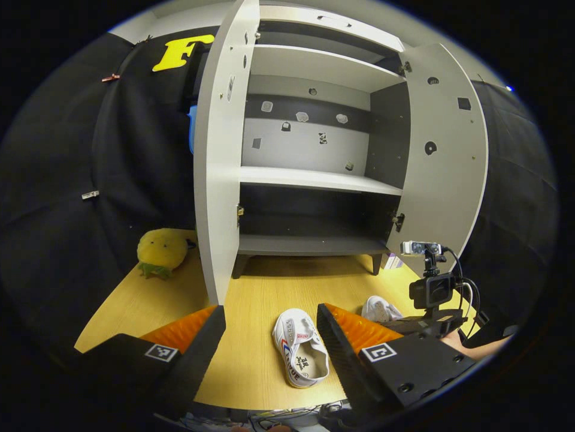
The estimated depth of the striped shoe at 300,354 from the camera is 10.9 inches.
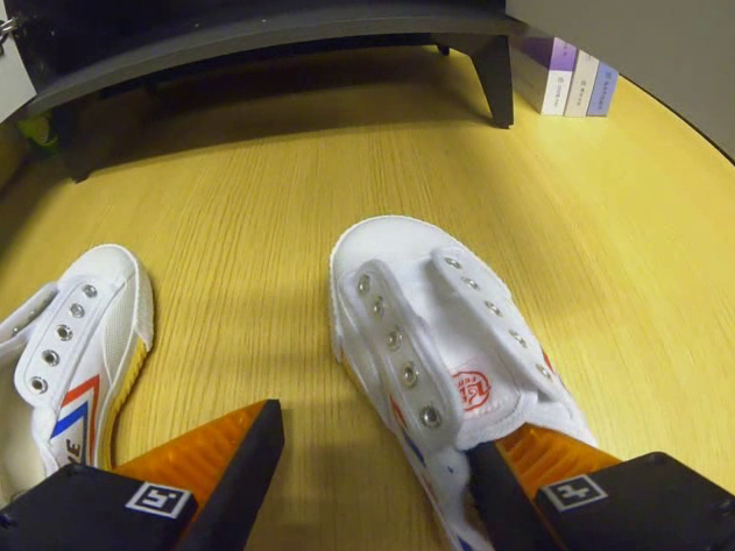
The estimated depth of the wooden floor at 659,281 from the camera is 7.9 inches.
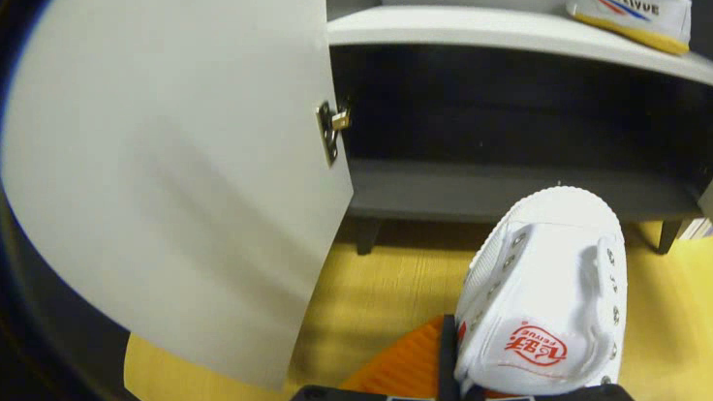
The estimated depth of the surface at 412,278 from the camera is 15.0 inches.
